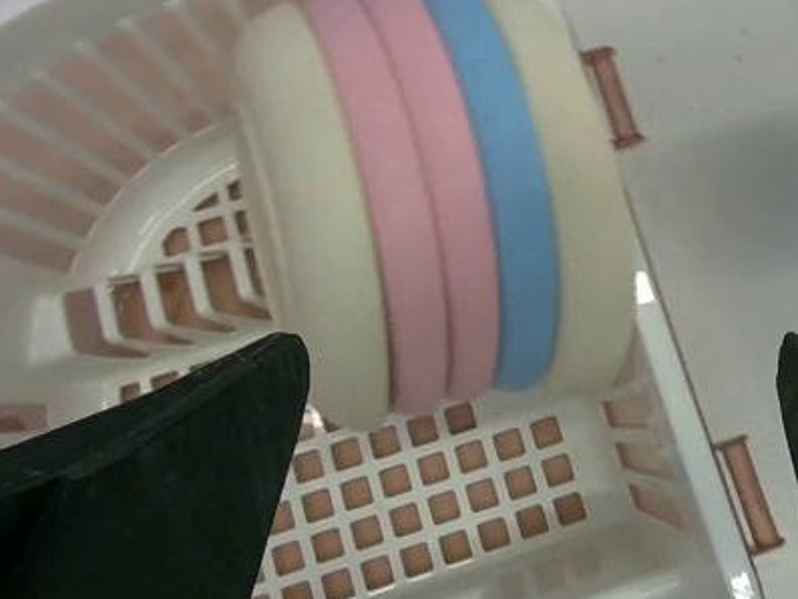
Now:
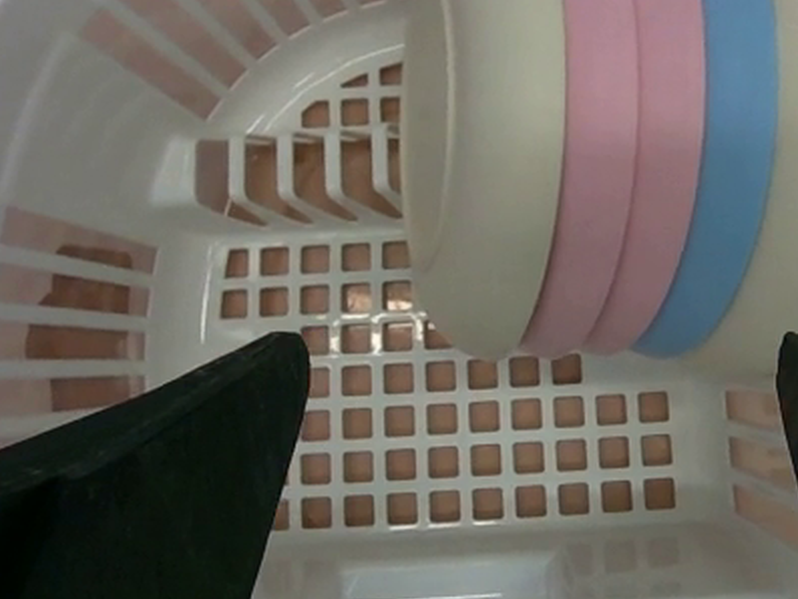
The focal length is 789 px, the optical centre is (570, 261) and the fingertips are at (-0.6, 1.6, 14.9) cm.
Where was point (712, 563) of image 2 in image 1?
[630, 558]
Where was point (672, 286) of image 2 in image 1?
[503, 328]
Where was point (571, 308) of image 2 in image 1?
[422, 364]
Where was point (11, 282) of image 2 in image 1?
out of view
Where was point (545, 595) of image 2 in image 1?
out of view
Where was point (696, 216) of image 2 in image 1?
[503, 266]
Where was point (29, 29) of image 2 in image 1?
out of view
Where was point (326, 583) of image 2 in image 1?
out of view
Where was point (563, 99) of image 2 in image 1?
[363, 194]
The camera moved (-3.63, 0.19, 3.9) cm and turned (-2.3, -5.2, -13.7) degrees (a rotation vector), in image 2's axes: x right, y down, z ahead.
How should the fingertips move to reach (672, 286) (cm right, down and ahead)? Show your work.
Same point in image 1: (503, 328)
Lens distortion: small
With the camera's turn undone = (503, 328) rotated by (2.3, 5.2, 13.7) degrees = (564, 287)
Shift in x = 564 − 672 = -108 px
Pixels from centre = 564 − 570 = -6 px
Depth = (focal length × move right − pixels from centre × move ahead) ÷ shift = (789 × (-3.63) − (-6) × 3.9) ÷ (-108) = (-2864.07 − (-23.4)) ÷ (-108) = -2840.67 ÷ (-108) = 26.3 cm
Right of the camera = (x − centre x) × depth ÷ focal length = (672 − 570) × 26.3 ÷ 789 = 3.4 cm
Down from the camera = (y − centre y) × depth ÷ focal length = (286 − 261) × 26.3 ÷ 789 = 0.8 cm
Offset = (right, down, depth) − fingertips = (3.4, 0.8, 26.3) − (-0.6, 1.6, 14.9) = (4.0, -0.8, 11.4) cm
Would the fingertips close on that exact spot? no
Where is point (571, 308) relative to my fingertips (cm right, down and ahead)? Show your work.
Same point in image 1: (422, 364)
Lens distortion: small
With the camera's turn undone = (422, 364) rotated by (2.3, 5.2, 13.7) degrees = (479, 302)
Shift in x = 479 − 571 = -92 px
Pixels from centre = 479 − 570 = -91 px
Depth = (focal length × move right − pixels from centre × move ahead) ÷ shift = (789 × (-3.63) − (-91) × 3.9) ÷ (-92) = (-2864.07 − (-354.9)) ÷ (-92) = -2509.17 ÷ (-92) = 27.3 cm
Right of the camera = (x − centre x) × depth ÷ focal length = (571 − 570) × 27.3 ÷ 789 = 0.0 cm
Down from the camera = (y − centre y) × depth ÷ focal length = (308 − 261) × 27.3 ÷ 789 = 1.6 cm
Offset = (right, down, depth) − fingertips = (0.0, 1.6, 27.3) − (-0.6, 1.6, 14.9) = (0.6, 0.0, 12.4) cm
Would the fingertips close on that exact spot? no
